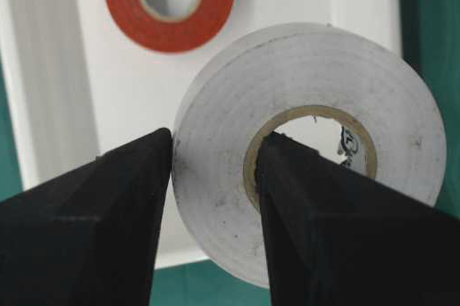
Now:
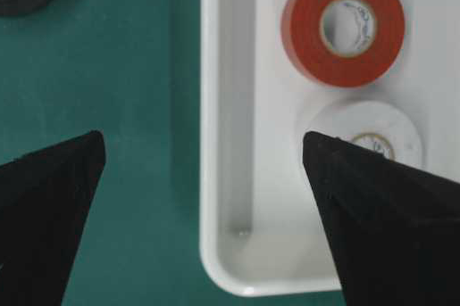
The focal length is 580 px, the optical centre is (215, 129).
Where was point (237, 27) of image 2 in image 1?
[56, 0]
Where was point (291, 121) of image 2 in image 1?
[132, 93]
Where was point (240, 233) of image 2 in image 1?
hidden
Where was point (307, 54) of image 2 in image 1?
[129, 23]
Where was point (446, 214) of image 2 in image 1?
on the gripper
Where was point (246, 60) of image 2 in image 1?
[72, 34]
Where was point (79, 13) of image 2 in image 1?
out of view
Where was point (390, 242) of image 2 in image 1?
on the gripper
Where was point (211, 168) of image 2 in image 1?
[29, 154]
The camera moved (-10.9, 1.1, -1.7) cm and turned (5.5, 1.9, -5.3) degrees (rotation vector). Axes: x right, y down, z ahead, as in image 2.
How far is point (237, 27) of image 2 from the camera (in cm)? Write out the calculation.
Same point in image 1: (56, 0)
Lens distortion: small
With the camera's turn undone = (56, 0) rotated by (-5.5, -1.9, 5.3) degrees = (48, 42)
Parallax in x = 48 - 237 = -189 px
Pixels from centre = 48 - 215 = -167 px
Depth = (focal length * move right - pixels from centre * move ahead) / parallax = (580 * (-10.9) - (-167) * (-1.7)) / (-189) = (-6322 - 283.9) / (-189) = -6605.9 / (-189) = 35.0 cm
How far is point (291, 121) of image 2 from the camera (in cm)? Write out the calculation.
Same point in image 1: (132, 93)
Lens distortion: small
With the camera's turn undone = (132, 93) rotated by (-5.5, -1.9, 5.3) degrees = (114, 140)
Parallax in x = 114 - 291 = -177 px
Pixels from centre = 114 - 215 = -101 px
Depth = (focal length * move right - pixels from centre * move ahead) / parallax = (580 * (-10.9) - (-101) * (-1.7)) / (-177) = (-6322 - 171.7) / (-177) = -6493.7 / (-177) = 36.7 cm
